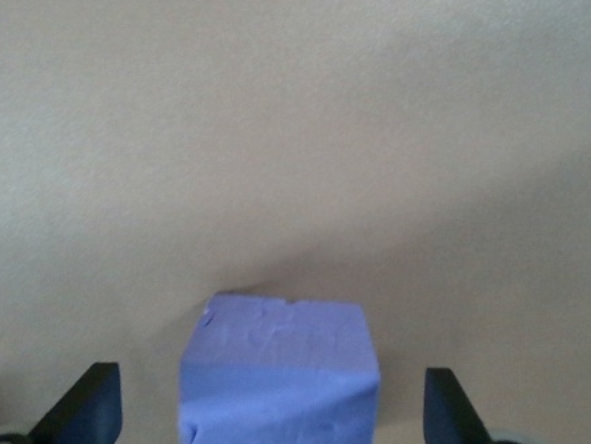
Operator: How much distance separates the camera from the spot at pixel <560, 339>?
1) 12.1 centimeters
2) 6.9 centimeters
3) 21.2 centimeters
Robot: 3
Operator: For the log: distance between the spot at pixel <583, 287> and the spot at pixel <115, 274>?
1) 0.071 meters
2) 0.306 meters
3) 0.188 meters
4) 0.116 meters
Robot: 3
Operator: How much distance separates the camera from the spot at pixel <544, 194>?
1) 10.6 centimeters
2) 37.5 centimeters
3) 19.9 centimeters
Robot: 3
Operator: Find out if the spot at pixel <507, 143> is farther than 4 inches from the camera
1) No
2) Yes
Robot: 2
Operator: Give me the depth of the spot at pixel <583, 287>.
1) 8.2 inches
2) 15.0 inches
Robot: 1
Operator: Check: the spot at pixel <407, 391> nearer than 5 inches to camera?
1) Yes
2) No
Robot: 2
